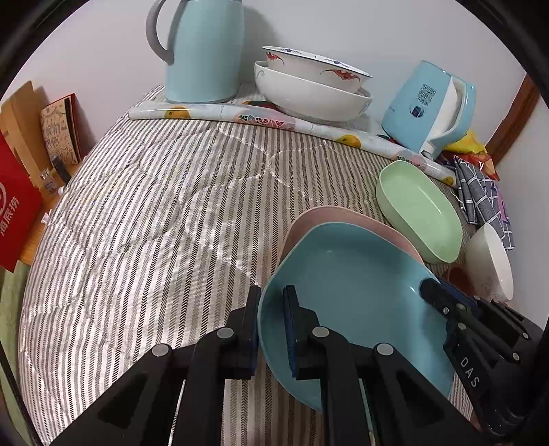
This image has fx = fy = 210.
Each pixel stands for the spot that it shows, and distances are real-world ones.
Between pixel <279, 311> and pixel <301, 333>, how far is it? 4.1 cm
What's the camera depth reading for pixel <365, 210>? 21.8 cm
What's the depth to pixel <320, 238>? 15.1 cm
